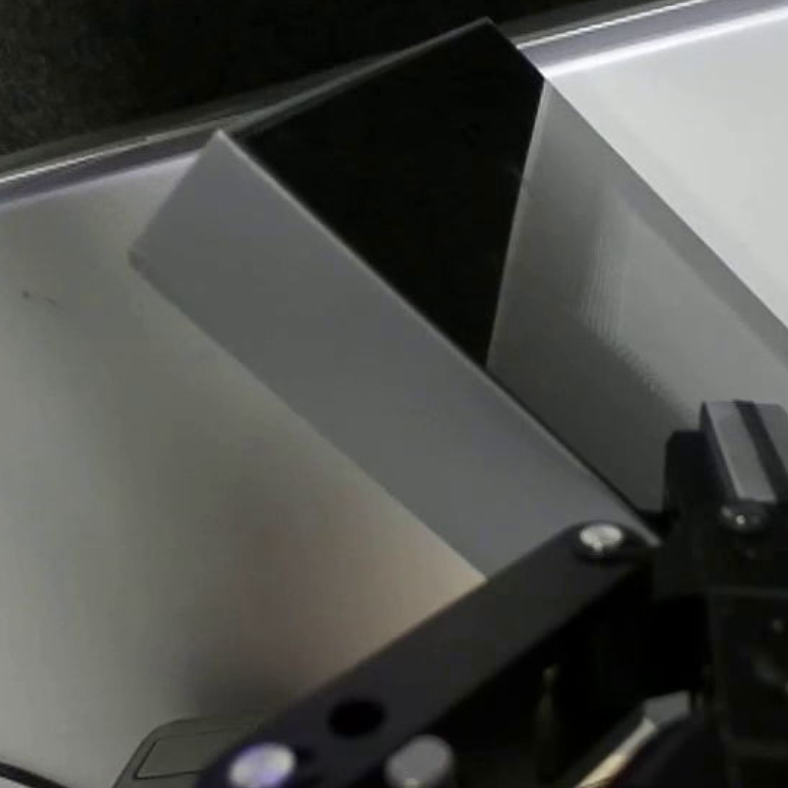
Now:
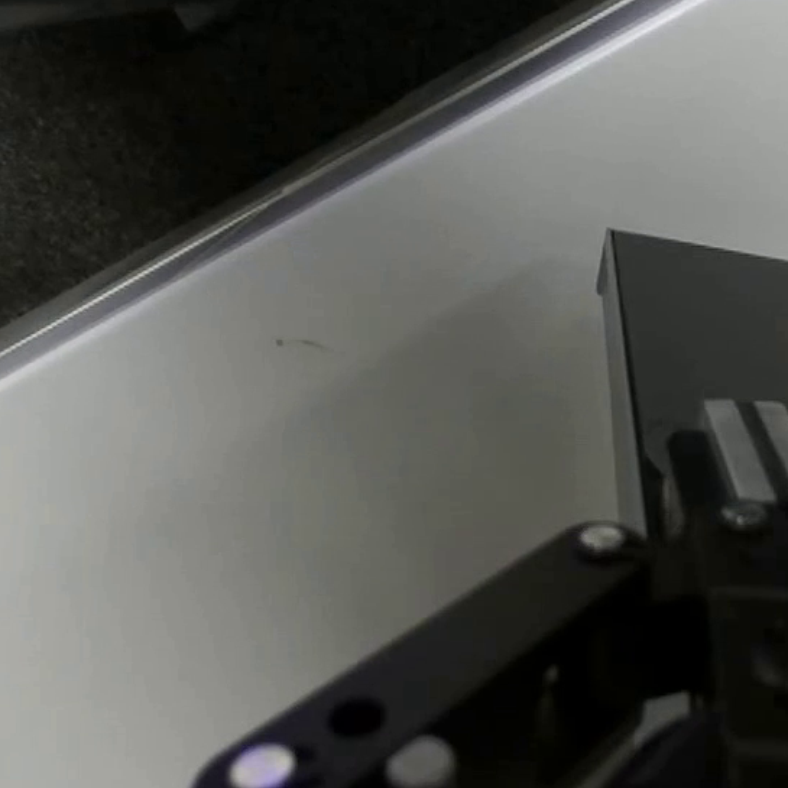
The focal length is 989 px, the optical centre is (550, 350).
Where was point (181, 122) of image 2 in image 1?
[144, 26]
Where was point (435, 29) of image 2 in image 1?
[405, 4]
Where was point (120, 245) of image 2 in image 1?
[60, 126]
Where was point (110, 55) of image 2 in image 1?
out of view
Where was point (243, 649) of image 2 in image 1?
out of view
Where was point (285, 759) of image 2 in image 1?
on the gripper
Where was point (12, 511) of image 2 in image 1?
out of view
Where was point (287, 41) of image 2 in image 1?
out of view
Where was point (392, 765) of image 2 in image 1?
on the gripper
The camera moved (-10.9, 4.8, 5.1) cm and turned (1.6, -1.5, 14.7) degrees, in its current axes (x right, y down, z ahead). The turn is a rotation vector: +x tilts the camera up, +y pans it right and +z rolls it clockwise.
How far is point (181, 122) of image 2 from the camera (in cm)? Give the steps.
Match in image 1: (144, 26)
Lens distortion: small
Corrected for the turn = (144, 26) rotated by (-1.6, 1.5, -14.7) degrees = (113, 167)
Shift in x = 113 - 181 = -68 px
Pixels from centre = 113 - 550 = -437 px
Depth = (focal length * move right - pixels from centre * move ahead) / shift = (989 * (-10.9) - (-437) * 5.1) / (-68) = (-10780.1 - (-2228.7)) / (-68) = -8551.4 / (-68) = 125.8 cm
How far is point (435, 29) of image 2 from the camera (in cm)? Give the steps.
Match in image 1: (405, 4)
Lens distortion: small
Corrected for the turn = (405, 4) rotated by (-1.6, 1.5, -14.7) degrees = (354, 80)
Shift in x = 354 - 435 = -81 px
Pixels from centre = 354 - 550 = -196 px
Depth = (focal length * move right - pixels from centre * move ahead) / shift = (989 * (-10.9) - (-196) * 5.1) / (-81) = (-10780.1 - (-999.6)) / (-81) = -9780.5 / (-81) = 120.7 cm
